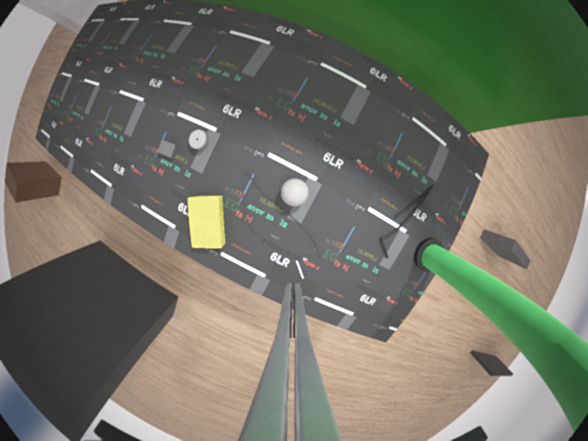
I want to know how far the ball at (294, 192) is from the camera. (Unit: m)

About 0.418 m from the camera.

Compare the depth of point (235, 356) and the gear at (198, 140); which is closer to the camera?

The gear at (198, 140), I think.

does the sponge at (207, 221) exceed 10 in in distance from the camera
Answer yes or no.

yes

